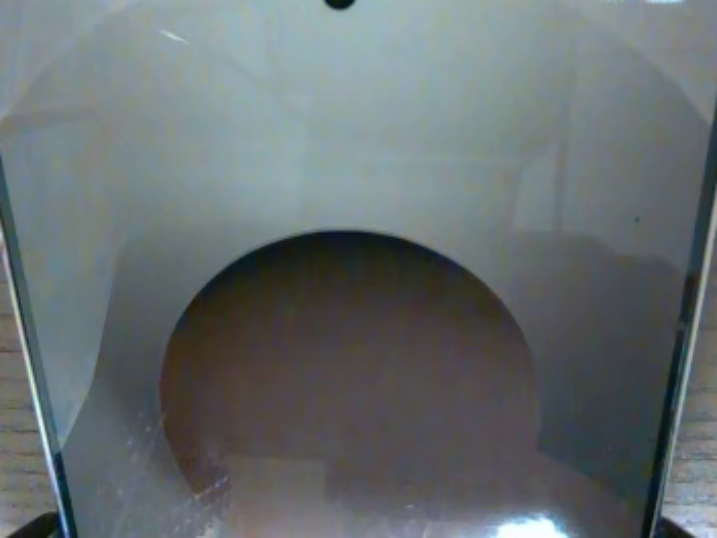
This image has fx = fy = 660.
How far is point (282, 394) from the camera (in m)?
0.085
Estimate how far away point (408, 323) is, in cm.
8.1
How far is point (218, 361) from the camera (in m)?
0.083
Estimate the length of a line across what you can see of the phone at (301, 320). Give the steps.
Actual size ≈ 8.6 cm
Endpoints: (19, 320), (697, 320)
Size in pixels = 697 - 19 = 678 px
